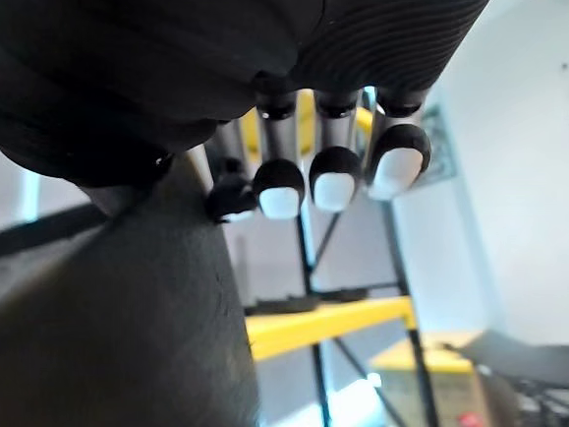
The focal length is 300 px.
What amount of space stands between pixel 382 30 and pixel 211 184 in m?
0.092

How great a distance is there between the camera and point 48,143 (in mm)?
70

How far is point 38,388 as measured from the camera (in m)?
0.062

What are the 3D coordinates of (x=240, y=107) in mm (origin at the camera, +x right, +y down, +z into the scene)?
(-11, -26, 75)

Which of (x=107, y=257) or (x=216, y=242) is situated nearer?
(x=107, y=257)

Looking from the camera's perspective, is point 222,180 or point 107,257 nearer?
point 107,257

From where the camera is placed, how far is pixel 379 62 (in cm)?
7.4

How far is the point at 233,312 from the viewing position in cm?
11.7

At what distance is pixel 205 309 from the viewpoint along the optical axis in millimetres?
102

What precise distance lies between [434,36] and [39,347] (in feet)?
0.370

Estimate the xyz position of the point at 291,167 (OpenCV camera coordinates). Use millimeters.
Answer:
(3, -17, 111)

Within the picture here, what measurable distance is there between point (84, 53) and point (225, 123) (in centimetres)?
6.6

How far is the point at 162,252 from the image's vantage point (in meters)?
0.093

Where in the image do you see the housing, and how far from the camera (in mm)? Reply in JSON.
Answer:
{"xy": [128, 344], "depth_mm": 78}

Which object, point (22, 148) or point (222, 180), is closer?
point (22, 148)

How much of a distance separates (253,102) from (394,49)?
36 millimetres

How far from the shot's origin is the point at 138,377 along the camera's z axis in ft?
0.257

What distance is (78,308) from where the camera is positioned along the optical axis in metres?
0.071
